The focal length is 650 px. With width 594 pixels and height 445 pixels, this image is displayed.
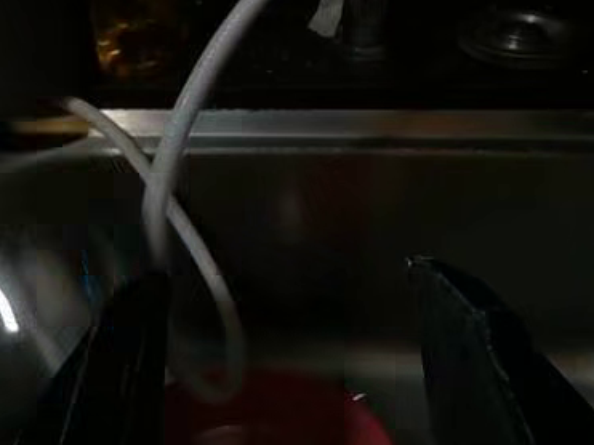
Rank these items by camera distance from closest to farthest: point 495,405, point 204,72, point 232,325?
point 495,405, point 204,72, point 232,325

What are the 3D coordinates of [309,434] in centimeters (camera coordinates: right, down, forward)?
(0.7, 13.4, 42.0)

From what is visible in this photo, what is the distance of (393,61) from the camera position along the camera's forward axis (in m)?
0.44

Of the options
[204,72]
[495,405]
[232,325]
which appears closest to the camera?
[495,405]

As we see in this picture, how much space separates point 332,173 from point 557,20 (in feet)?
0.62

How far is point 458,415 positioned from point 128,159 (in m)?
0.36

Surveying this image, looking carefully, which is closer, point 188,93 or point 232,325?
point 188,93

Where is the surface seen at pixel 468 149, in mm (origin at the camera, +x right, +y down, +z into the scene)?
(103, -45, 402)

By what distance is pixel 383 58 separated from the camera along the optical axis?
43.8 cm

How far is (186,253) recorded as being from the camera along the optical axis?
43.3 cm

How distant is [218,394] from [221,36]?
24.1cm

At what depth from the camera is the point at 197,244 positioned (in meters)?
0.42

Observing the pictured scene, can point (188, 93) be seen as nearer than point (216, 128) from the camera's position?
Yes

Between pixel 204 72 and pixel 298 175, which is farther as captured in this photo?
pixel 298 175

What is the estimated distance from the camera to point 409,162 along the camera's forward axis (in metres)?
0.41

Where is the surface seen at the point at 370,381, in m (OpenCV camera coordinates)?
(0.053, 0.116, 0.487)

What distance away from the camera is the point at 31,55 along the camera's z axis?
384 millimetres

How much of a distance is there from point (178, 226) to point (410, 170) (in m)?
0.15

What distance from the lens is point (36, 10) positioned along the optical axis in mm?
373

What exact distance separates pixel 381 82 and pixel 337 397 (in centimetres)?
20.7

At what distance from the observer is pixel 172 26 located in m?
0.44

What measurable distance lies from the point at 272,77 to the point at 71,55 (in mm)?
135

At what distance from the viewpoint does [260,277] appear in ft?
1.51
